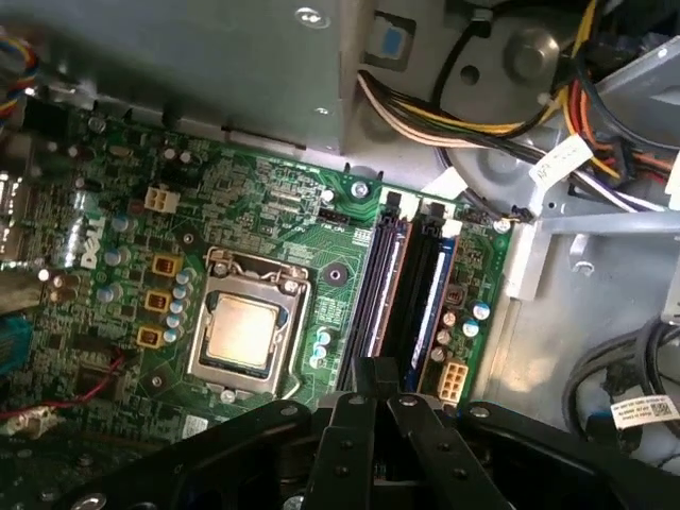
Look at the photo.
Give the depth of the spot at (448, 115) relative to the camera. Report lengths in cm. From the viewpoint of this photo, the spot at (448, 115) is 20.7 centimetres away.
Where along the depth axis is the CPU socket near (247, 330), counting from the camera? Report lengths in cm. The camera is separated from the CPU socket near (247, 330) by 20.5 centimetres.
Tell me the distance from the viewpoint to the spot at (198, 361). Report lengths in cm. The camera sees the spot at (198, 361) at a depth of 20.8 centimetres.
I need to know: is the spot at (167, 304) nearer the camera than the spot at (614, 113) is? nope
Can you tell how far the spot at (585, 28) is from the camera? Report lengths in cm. In camera coordinates, the spot at (585, 28) has a depth of 17.2 centimetres.
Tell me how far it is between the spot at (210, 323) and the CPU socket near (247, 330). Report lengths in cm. The distance of the spot at (210, 323) from the CPU socket near (247, 330) is about 1.8 centimetres.
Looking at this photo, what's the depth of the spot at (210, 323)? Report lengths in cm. The distance between the lens and the spot at (210, 323) is 20.6 centimetres.
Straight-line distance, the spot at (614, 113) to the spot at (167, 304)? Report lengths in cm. A straight line from the spot at (614, 113) to the spot at (167, 304) would be 21.5 centimetres long.
